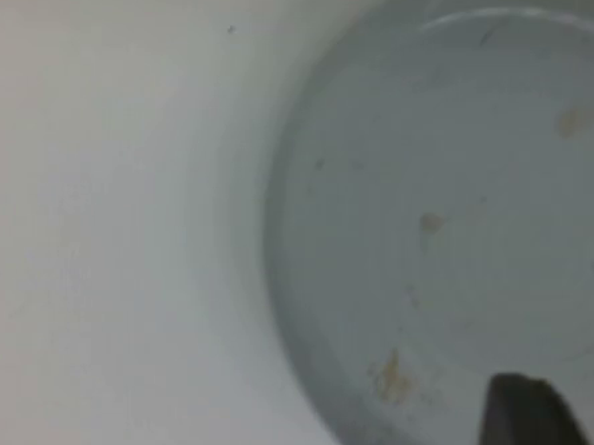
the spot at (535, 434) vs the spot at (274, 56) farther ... the spot at (274, 56)
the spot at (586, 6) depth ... 30.1cm
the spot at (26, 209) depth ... 25.8cm
